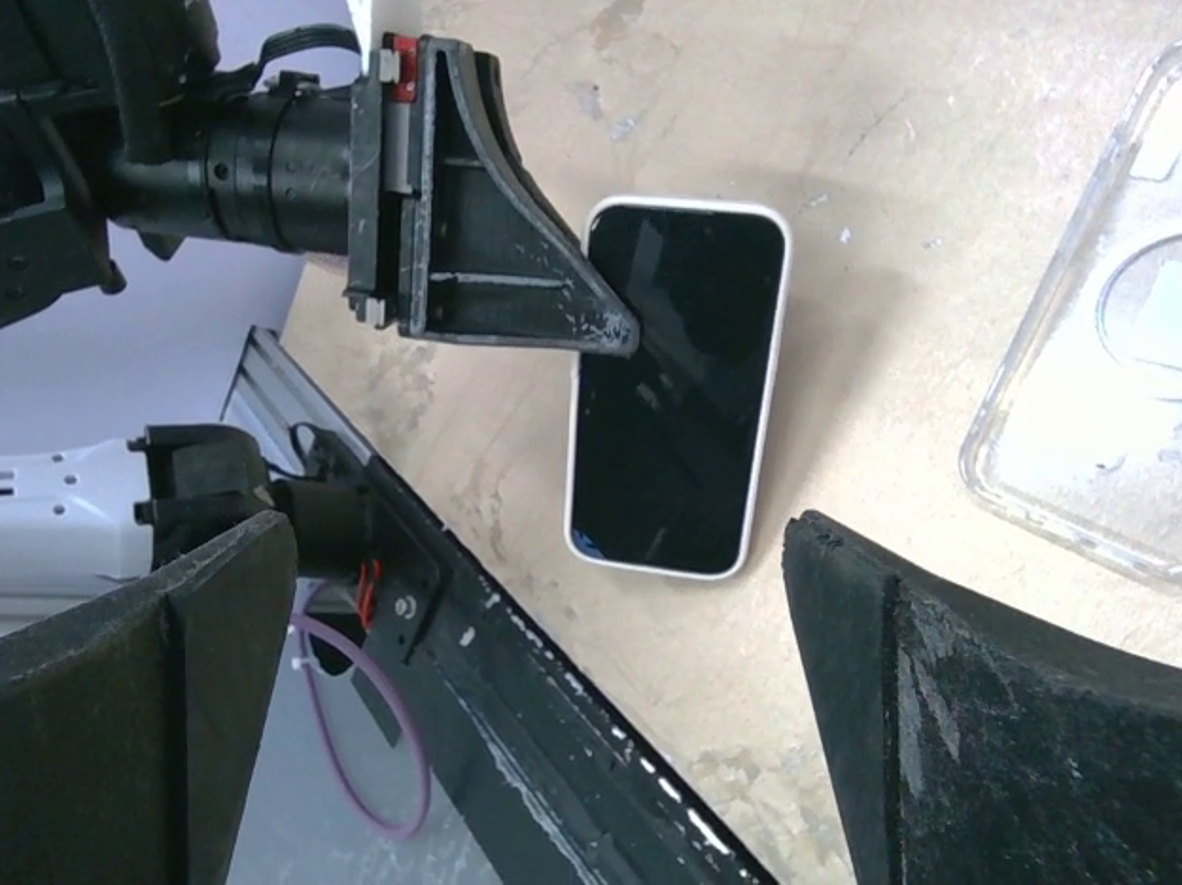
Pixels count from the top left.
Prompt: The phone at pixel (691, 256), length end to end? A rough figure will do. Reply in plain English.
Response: Measured along its longest side, the phone at pixel (691, 256) is about 15 cm.

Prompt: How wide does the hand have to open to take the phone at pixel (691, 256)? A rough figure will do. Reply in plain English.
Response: In reality, the phone at pixel (691, 256) is 7 cm wide.

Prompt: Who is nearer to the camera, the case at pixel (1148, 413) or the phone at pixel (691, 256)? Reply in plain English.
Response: Out of the case at pixel (1148, 413) and the phone at pixel (691, 256), closest to the camera is the case.

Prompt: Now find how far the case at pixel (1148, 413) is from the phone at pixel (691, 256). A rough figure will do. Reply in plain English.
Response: distance from the phone at pixel (691, 256) to the case at pixel (1148, 413) is roughly 15 cm

